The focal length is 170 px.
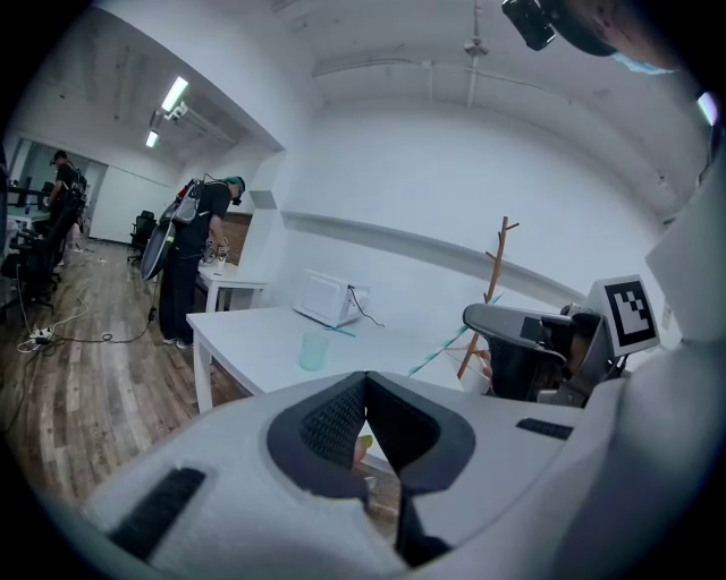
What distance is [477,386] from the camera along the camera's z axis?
1.043 meters

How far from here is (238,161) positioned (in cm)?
205.1

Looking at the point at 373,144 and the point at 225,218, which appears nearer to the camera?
the point at 373,144

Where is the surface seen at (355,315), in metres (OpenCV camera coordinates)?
(-0.047, 0.169, 1.071)

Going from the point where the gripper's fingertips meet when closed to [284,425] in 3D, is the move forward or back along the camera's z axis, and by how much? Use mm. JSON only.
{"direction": "back", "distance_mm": 55}

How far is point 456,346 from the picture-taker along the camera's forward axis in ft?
3.833

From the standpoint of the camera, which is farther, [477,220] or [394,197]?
[394,197]

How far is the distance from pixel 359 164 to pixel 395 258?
93.1 centimetres

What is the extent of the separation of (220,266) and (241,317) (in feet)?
3.879

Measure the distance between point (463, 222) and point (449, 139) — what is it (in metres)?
0.828

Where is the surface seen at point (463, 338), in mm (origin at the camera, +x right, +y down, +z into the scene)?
(756, 372, 1157)

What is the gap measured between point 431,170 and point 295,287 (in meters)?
1.619

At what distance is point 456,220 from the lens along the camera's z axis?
1.106 meters

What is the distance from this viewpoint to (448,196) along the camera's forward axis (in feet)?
3.692

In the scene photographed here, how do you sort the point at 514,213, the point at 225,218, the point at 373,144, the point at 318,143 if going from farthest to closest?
the point at 225,218, the point at 318,143, the point at 373,144, the point at 514,213

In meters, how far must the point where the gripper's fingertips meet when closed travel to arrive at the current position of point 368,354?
0.637

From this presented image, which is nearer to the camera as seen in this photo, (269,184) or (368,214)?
(368,214)

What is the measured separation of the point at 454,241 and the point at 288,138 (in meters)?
1.898

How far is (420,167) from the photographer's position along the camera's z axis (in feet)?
3.909

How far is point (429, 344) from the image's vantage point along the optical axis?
1.123 metres

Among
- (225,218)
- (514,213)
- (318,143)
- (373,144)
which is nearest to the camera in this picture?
(514,213)

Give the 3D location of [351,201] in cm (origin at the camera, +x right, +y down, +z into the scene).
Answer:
(-10.1, -74.5, 135.1)

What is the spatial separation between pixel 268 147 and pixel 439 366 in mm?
2466

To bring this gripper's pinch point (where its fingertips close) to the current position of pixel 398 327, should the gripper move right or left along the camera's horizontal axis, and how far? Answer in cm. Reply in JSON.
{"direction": "right", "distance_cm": 27.5}

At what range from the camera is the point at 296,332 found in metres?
0.689

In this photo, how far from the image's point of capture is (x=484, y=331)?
143mm

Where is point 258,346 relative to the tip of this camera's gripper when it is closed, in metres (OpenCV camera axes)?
(-0.342, 0.129, 0.371)
